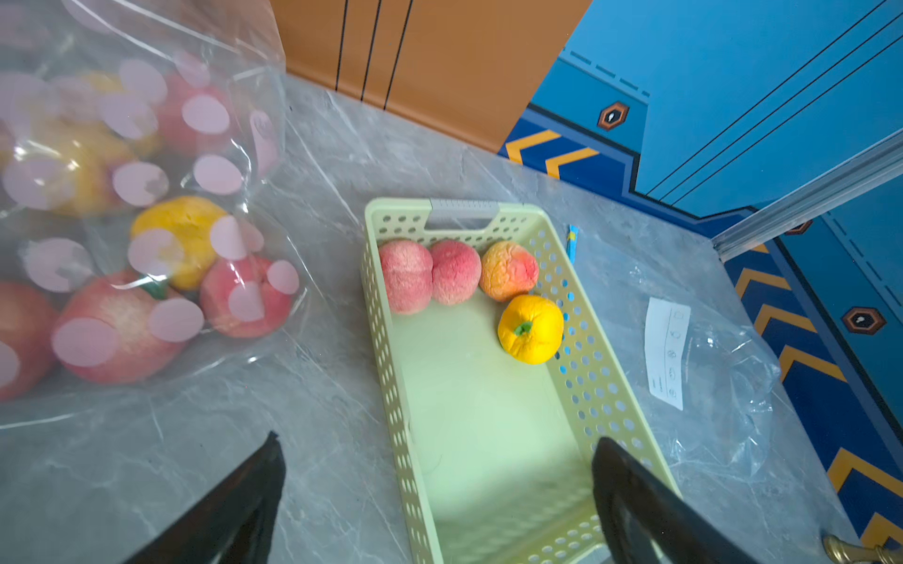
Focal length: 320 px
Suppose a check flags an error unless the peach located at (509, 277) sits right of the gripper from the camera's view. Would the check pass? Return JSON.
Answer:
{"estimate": "yes"}
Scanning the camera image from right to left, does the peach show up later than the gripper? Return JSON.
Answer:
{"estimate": "no"}
